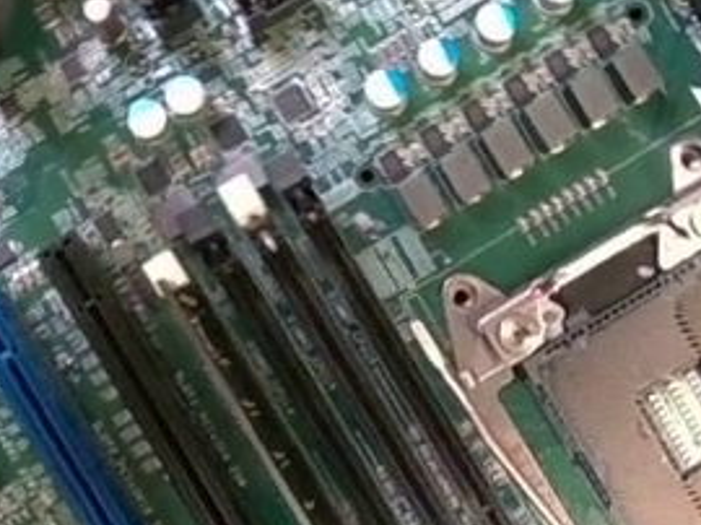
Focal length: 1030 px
From the camera, how far is the spot at [61, 204] (centimetres)? No need to be exact. Reply in plain English.
About 22 centimetres from the camera.
From the camera, how far is the spot at [305, 14] (centimetres)? No need to be exact. Reply in plain English.
About 22 centimetres from the camera.
From the camera, how far is the spot at [159, 375] (centimetres)? No need to be exact. Reply in plain English.
About 21 centimetres from the camera.
From the camera, how far is the spot at [128, 489] (centimetres)? No need to be exact. Reply in plain English.
About 22 centimetres from the camera.
